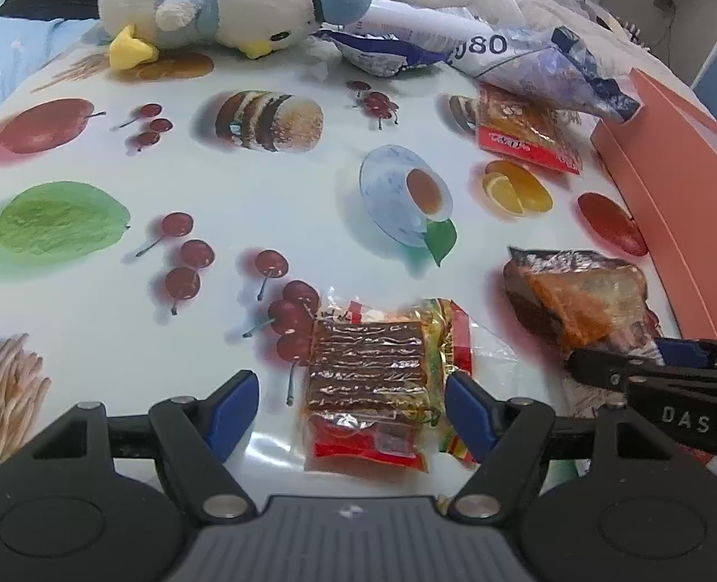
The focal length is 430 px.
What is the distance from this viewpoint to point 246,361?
0.182m

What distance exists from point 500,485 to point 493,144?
0.353 m

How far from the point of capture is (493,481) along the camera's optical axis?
67 mm

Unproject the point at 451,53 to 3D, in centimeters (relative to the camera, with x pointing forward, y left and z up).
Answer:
(47.1, -11.9, 29.8)

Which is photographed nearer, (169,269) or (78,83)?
(169,269)

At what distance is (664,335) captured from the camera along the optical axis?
273mm

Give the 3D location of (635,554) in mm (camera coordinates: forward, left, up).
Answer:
(42, -39, -38)

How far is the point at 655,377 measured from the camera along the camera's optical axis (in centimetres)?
14.5

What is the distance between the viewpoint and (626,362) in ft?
0.550

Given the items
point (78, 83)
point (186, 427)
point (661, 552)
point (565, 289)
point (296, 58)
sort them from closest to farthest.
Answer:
point (661, 552)
point (186, 427)
point (565, 289)
point (78, 83)
point (296, 58)

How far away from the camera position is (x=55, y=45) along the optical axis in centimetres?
33.3

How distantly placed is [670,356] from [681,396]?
77 millimetres

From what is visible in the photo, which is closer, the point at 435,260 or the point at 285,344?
the point at 285,344

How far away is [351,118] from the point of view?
0.340 meters

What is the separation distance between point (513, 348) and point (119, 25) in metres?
0.409

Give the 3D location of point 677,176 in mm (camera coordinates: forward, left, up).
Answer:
(307, -298, 105)

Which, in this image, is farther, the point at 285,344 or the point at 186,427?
the point at 285,344

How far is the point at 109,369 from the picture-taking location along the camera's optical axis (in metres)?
0.160

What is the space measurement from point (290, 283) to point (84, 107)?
244 mm

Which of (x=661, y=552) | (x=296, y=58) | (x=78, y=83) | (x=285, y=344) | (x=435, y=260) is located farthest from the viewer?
(x=296, y=58)

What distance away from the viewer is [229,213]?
0.239m

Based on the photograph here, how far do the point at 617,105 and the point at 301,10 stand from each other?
0.336m

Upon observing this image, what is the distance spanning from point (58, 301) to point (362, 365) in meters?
0.149
